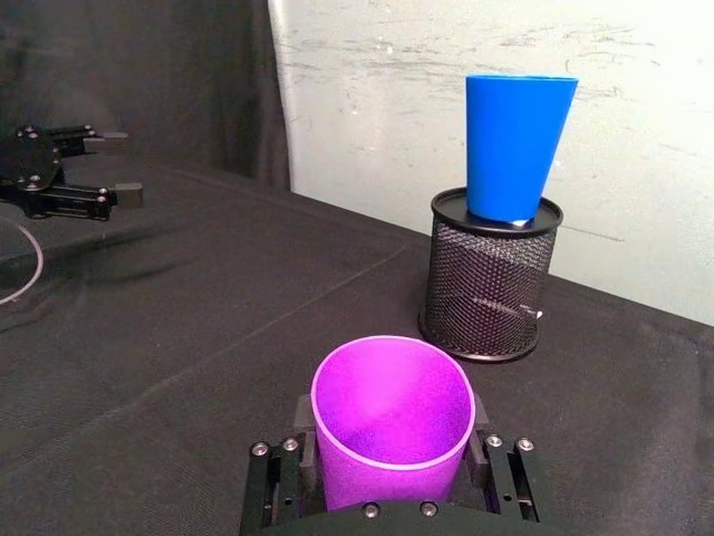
Input: which one is more distant the spot at 376,45 or the spot at 532,125
Output: The spot at 376,45.
Input: In terms of distance to the camera, which is greater: the spot at 618,183 or the spot at 380,299?
Output: The spot at 618,183.
Input: The spot at 618,183 to the spot at 675,105, how far?
Output: Approx. 10.9 cm.
Input: I'm checking: the spot at 675,105 further than 100 cm from the camera?
Output: No.
Input: How far back from the lens is the spot at 540,149?
Output: Approx. 24.5 cm.
Input: how far away is the spot at 115,508 from the camera in this shot
Output: Approx. 20.2 cm.
Input: What distance separates the spot at 115,508 from the spot at 540,149?
Output: Approx. 28.3 cm.
